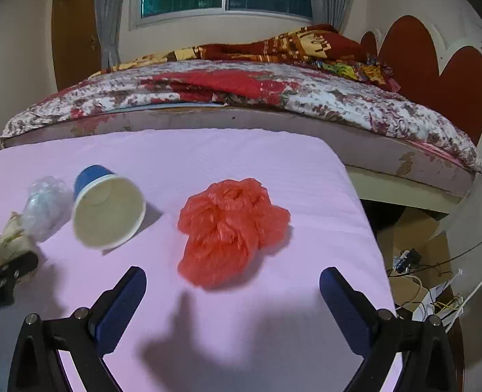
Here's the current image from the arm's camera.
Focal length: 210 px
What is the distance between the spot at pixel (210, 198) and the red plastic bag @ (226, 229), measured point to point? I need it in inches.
1.3 inches.
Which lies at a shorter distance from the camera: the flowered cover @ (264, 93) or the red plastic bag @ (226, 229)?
The red plastic bag.
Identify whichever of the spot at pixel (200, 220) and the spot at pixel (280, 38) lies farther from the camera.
The spot at pixel (280, 38).
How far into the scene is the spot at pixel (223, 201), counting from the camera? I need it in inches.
6.1 inches.
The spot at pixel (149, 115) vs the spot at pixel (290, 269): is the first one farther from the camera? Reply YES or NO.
YES.
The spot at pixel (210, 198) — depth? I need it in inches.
6.3 inches.
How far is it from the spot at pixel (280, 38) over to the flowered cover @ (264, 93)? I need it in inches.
51.4 inches.
